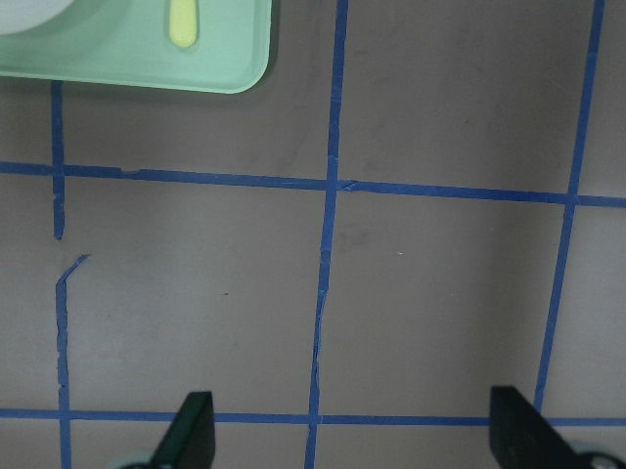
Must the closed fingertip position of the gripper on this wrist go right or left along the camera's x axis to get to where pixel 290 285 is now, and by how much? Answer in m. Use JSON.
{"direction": "left", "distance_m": 0.035}

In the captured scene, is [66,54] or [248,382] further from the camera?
[248,382]

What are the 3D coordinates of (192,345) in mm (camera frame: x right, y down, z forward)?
(-118, 106, 440)

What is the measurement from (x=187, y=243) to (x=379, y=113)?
0.701 feet

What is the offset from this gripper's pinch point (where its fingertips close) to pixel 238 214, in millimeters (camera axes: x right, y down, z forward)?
(-83, -78, 261)

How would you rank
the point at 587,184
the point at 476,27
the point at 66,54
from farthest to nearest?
the point at 587,184 > the point at 476,27 > the point at 66,54

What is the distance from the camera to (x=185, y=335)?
17.22 inches

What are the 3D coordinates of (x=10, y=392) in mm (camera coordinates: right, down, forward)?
(-292, 150, 433)

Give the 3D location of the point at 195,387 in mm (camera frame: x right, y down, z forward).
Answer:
(-117, 149, 447)

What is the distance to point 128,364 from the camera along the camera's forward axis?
1.437ft

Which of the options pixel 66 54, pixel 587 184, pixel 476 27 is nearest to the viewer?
pixel 66 54

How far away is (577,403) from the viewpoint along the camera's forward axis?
48.4 centimetres

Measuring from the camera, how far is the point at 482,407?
0.476 metres

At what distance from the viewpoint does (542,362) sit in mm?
473

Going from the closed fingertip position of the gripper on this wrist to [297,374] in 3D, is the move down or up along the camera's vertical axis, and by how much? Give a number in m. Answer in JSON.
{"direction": "down", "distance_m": 0.081}

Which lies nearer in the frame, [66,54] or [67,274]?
[66,54]

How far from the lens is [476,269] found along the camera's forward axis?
44.9 centimetres

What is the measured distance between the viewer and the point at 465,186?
0.434 meters

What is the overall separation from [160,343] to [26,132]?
224mm

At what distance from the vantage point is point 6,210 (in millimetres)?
405

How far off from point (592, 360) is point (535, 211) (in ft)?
0.578

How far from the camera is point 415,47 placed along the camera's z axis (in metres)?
0.408

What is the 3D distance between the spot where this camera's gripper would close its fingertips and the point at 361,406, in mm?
328

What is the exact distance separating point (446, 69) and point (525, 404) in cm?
35.2

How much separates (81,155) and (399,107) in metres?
0.288

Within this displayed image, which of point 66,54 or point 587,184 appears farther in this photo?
point 587,184

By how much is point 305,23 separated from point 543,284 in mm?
340
